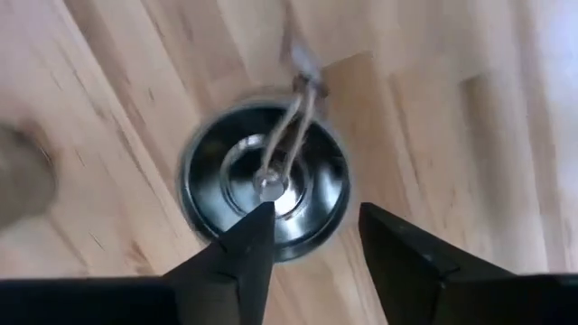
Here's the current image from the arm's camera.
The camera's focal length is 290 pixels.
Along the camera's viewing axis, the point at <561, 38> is 201 millimeters out.
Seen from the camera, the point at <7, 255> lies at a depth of 226 millimeters.
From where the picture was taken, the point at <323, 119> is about 209 millimeters away.
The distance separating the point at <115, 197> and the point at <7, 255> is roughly 101 millimeters.
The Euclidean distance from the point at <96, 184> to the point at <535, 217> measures 348 millimeters.
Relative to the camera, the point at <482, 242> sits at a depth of 244 millimeters.
